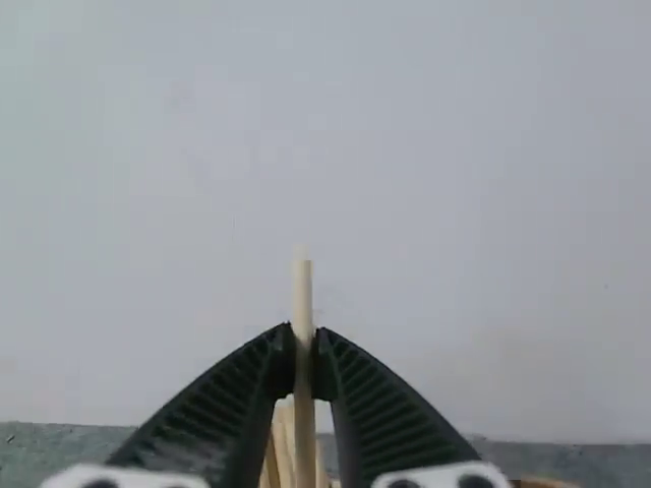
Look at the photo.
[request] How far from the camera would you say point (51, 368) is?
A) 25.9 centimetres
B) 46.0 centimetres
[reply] B
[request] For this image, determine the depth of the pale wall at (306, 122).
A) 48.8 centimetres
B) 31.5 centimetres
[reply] B
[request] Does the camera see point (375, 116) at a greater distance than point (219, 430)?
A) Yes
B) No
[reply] A
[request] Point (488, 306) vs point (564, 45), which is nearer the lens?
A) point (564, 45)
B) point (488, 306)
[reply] A
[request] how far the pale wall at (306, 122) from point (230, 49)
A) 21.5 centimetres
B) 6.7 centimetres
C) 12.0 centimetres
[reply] B
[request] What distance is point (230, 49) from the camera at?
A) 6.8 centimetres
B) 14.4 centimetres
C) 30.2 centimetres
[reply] C
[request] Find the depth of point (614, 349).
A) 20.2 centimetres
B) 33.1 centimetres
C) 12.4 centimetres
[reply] B
